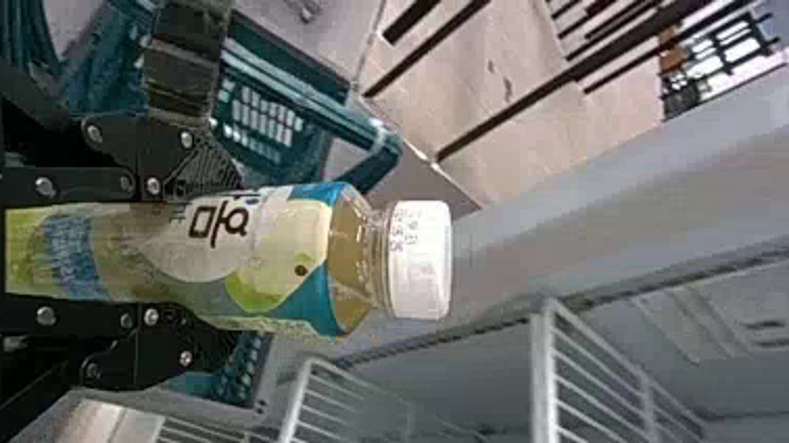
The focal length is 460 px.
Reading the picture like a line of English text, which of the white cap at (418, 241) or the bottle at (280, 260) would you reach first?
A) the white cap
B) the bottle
B
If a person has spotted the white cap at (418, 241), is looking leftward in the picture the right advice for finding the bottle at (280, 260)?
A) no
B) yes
B
